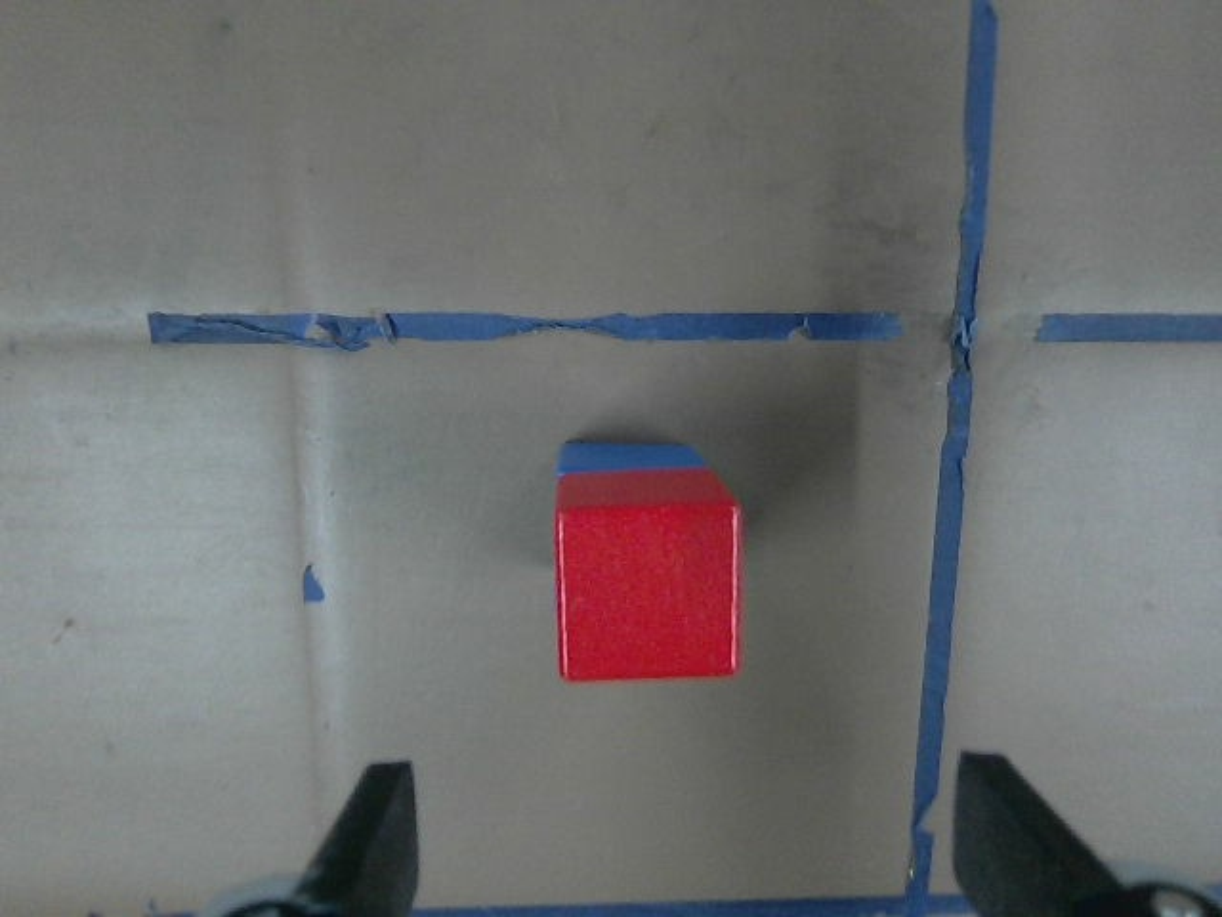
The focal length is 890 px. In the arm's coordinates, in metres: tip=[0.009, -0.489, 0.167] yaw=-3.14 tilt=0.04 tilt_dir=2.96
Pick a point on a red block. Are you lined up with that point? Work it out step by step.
Red block: at (646, 539)
Spot straight below the gripper: (648, 642)
Gap right in the image ≈ -0.001 m
Gap up in the image ≈ 0.028 m
Image right, in the arm's axes = (cos(yaw), sin(yaw)) = (cos(-3.14), sin(-3.14)) = (-1.000, -0.002)
Image up, in the arm's axes = (-sin(yaw), cos(yaw)) = (0.002, -1.000)
Move = gap right × image right + gap up × image up = -0.001 × (-1.000, -0.002) + 0.028 × (0.002, -1.000) = (0.001, -0.028) m
New position = tip + move = (0.009, -0.489) + (0.001, -0.028) = (0.010, -0.517) m
Distance to move = √(0.001² + (-0.028)²) = 0.028 m
Lined up (within 0.02 m)? 0.028 ≥ 0.02, so no
